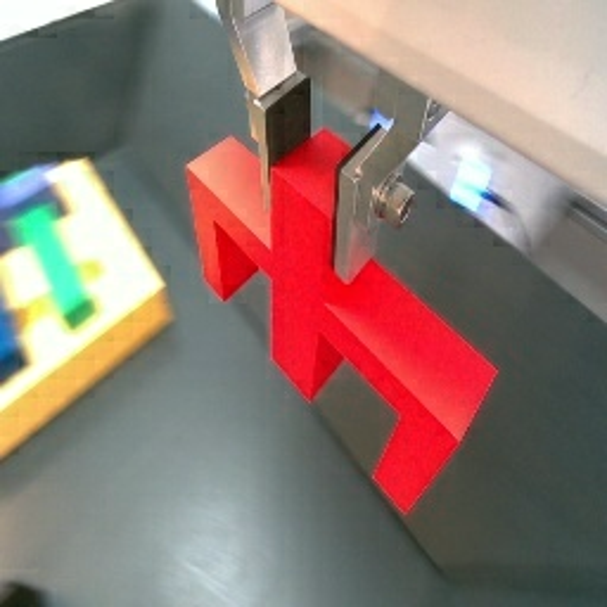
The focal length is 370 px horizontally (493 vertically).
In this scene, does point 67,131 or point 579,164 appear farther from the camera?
point 67,131

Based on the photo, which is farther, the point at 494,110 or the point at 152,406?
the point at 152,406

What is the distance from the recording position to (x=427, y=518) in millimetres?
336

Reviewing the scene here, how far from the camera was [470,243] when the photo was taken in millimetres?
316

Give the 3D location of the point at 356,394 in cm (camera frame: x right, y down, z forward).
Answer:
(6.1, 7.0, 37.5)

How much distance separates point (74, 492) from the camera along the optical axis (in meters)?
0.361

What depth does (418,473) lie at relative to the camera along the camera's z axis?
6.06 inches

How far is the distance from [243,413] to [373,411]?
0.140 metres

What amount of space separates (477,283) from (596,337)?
86 mm

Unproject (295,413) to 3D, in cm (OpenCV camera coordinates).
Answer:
(-0.2, 9.1, 40.4)

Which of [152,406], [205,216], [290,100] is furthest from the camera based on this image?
[152,406]

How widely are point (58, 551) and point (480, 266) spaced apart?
1.389ft

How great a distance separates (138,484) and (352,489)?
8.38 inches

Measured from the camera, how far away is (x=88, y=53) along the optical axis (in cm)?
52.7

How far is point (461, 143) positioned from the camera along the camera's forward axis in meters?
0.622

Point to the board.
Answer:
(96, 356)

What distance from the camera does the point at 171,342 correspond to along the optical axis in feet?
1.449

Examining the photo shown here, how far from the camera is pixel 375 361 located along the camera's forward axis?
5.68 inches
